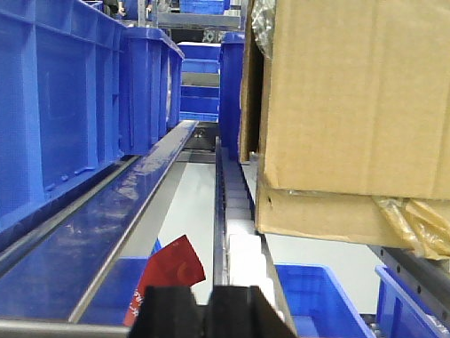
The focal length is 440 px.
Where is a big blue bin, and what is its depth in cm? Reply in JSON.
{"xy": [151, 61], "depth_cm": 62.1}
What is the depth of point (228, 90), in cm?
62.2
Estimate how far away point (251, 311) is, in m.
0.10
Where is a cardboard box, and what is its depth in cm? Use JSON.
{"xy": [372, 86], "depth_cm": 27.1}
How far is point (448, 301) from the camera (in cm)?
26.0
